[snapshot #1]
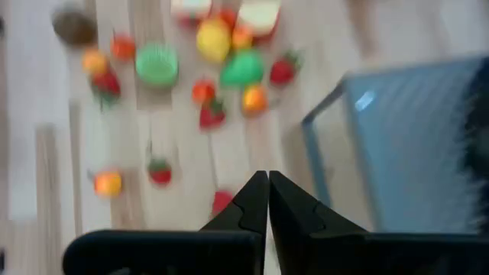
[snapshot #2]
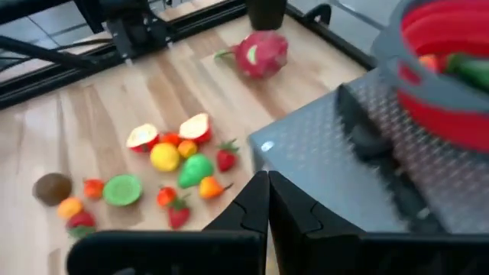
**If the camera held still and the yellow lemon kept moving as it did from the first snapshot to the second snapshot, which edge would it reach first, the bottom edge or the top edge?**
the bottom edge

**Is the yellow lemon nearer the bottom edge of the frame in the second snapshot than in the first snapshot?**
yes

